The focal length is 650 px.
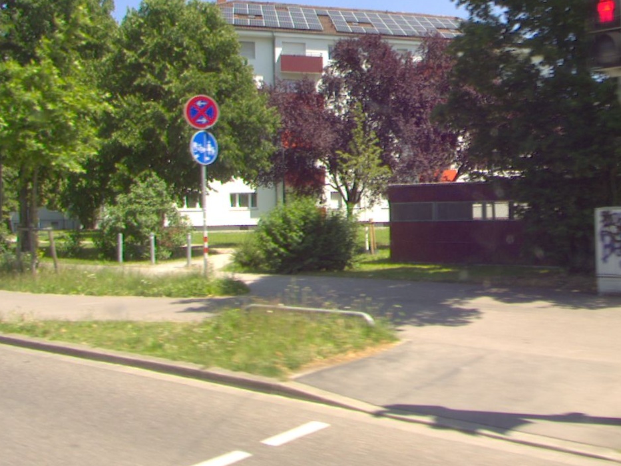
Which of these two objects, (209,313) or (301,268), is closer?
(209,313)

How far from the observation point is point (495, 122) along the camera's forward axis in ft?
46.1

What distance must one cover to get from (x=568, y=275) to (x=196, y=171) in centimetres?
1757

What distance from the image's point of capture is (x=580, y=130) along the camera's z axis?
36.1 feet

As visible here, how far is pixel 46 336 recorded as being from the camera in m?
9.10

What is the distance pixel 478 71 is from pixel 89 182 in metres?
17.5

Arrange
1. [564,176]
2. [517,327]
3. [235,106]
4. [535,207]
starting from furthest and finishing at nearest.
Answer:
[235,106]
[535,207]
[564,176]
[517,327]

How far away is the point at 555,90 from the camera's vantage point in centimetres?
1084

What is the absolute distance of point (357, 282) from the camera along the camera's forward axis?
13315mm

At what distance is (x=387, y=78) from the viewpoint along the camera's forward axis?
27.6 meters

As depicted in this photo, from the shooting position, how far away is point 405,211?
64.1 ft

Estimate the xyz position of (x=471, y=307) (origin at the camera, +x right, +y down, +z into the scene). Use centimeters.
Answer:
(238, 107, 948)

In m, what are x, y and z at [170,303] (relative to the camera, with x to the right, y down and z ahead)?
(-2.21, 1.10, 11.38)

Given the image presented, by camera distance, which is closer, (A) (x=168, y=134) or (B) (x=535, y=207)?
(B) (x=535, y=207)

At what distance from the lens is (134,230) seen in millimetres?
22947

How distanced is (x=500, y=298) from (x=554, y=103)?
144 inches

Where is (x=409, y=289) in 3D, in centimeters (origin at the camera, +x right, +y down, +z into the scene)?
(180, 99, 1179)

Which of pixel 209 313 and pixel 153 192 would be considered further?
pixel 153 192

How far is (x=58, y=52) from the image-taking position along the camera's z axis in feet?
51.8

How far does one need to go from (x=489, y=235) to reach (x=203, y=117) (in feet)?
27.9

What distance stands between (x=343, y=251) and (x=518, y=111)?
6.45 metres

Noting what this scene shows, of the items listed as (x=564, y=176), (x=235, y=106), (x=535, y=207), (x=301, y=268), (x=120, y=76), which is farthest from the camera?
(x=120, y=76)

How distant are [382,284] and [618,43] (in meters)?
8.87
